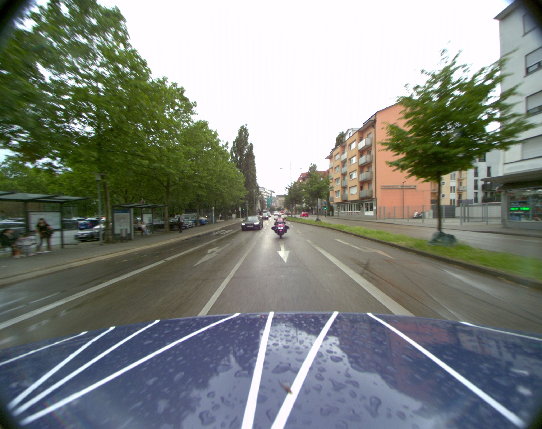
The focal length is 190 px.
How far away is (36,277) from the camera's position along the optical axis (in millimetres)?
5744

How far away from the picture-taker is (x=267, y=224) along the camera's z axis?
92.7 ft

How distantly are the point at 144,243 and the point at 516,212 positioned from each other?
87.3 ft

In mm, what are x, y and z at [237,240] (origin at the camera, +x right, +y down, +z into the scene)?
(-2365, 1630, 12938)

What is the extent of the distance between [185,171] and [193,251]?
24.3 ft

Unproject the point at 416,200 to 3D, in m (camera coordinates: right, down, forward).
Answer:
(23.90, -2.71, 31.59)

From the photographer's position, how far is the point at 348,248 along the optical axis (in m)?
8.29

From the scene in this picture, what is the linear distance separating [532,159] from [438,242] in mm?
14439

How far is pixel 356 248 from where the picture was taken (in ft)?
27.3

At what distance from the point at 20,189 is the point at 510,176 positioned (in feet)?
252

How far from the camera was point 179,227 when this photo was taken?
60.7 ft

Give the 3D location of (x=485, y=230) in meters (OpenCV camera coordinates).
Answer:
(16.49, 1.05, 14.70)

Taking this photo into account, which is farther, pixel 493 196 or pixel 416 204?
pixel 493 196

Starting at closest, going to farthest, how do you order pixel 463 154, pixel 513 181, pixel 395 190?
pixel 463 154 < pixel 513 181 < pixel 395 190

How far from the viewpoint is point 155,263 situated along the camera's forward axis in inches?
285

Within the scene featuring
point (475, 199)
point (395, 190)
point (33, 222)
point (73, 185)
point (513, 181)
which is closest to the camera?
point (33, 222)

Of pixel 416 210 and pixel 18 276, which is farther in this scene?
pixel 416 210

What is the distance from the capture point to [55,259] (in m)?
8.17

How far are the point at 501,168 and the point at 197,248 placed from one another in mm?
22995

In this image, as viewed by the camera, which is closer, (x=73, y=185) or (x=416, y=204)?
(x=73, y=185)

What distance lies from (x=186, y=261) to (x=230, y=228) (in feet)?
55.2

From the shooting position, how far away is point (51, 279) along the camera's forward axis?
5.97 m

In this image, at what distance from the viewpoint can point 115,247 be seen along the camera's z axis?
10902mm
